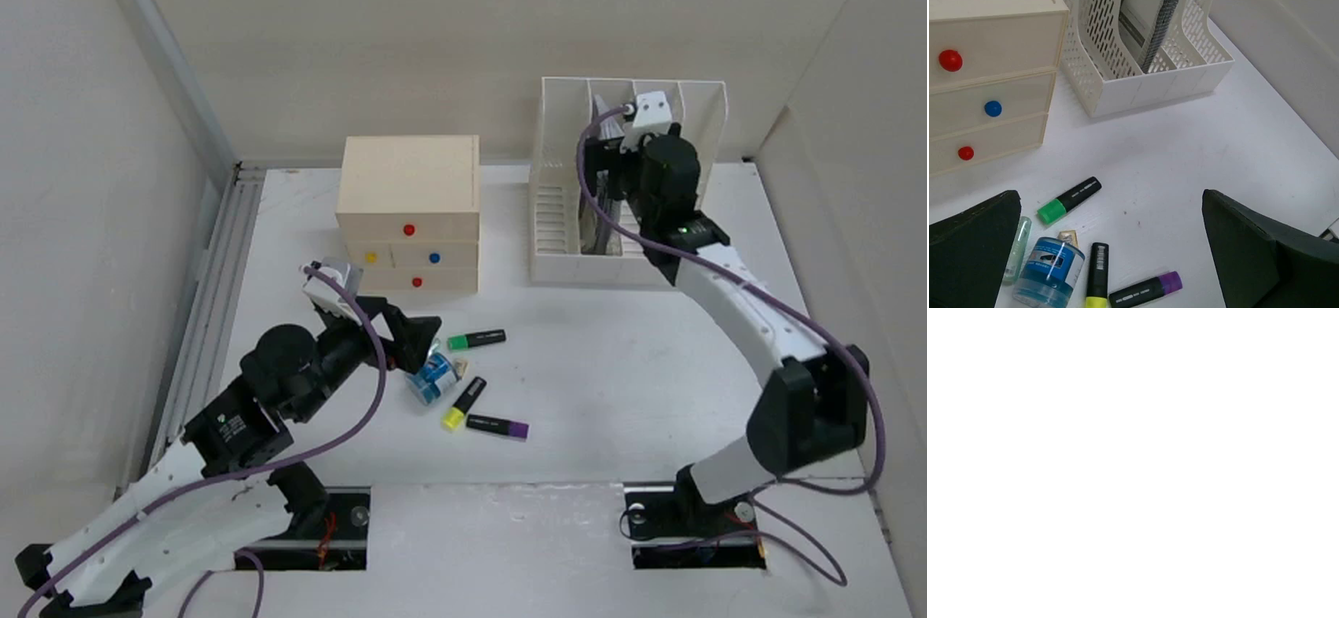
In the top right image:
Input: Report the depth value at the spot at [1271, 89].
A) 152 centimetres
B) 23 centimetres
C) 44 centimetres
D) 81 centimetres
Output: D
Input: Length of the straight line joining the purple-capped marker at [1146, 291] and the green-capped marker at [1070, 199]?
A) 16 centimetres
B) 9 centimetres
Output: A
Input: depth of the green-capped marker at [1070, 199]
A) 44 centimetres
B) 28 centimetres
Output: A
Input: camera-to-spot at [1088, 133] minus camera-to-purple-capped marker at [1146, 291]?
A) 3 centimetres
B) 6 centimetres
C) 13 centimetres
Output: C
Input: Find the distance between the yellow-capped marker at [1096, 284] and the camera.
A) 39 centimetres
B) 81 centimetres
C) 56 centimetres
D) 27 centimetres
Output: A
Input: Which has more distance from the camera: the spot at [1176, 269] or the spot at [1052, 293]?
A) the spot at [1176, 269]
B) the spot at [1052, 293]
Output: A
